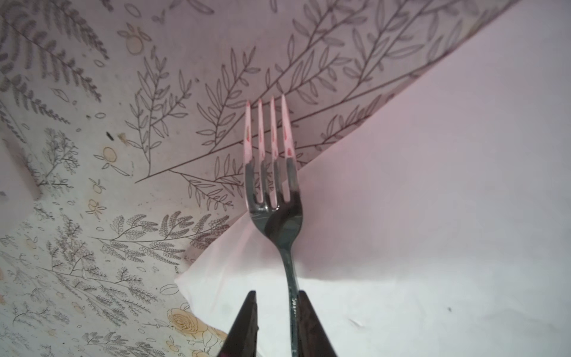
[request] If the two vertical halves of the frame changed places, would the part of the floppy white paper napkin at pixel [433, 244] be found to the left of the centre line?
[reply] yes
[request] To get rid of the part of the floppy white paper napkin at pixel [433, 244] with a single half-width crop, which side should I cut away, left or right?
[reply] right
